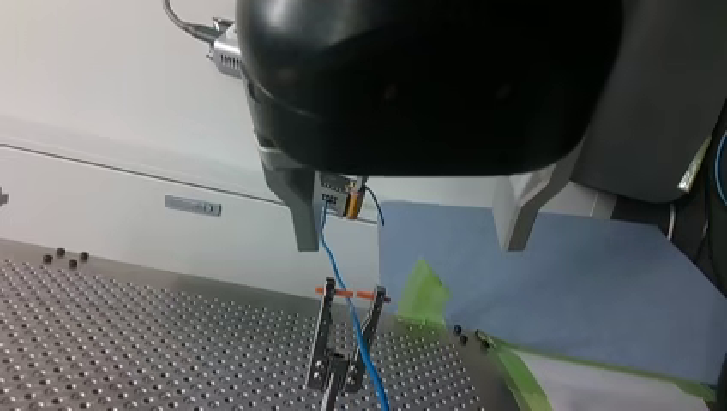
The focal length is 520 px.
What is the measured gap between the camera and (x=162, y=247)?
114.3 centimetres

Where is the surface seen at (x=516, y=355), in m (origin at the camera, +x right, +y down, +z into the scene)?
(0.195, 0.177, 0.689)

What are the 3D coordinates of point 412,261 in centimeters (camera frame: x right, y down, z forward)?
(8.0, 7.4, 97.1)

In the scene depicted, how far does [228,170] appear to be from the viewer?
128.3cm

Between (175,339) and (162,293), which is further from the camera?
(162,293)

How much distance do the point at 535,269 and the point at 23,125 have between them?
47.56 inches

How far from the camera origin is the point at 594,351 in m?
0.811

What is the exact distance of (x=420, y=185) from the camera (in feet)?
4.286

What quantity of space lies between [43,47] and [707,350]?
1.539 m

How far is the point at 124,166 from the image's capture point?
110.8 cm

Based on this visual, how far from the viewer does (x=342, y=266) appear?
1172 mm

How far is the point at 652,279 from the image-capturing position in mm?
997

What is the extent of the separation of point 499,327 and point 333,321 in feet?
1.025

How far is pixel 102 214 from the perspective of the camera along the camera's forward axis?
1119 mm

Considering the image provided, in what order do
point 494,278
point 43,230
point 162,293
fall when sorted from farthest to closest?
point 43,230, point 494,278, point 162,293

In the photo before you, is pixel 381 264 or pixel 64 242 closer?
pixel 381 264

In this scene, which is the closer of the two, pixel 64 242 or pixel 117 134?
pixel 64 242

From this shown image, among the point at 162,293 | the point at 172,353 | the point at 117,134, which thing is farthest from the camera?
the point at 117,134

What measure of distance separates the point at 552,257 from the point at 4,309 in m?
0.887

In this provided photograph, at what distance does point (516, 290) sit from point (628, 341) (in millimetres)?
190

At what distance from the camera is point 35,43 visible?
1.267 metres

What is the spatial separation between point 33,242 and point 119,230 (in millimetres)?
184

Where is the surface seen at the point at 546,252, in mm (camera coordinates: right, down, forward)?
(353, 62, 1043)
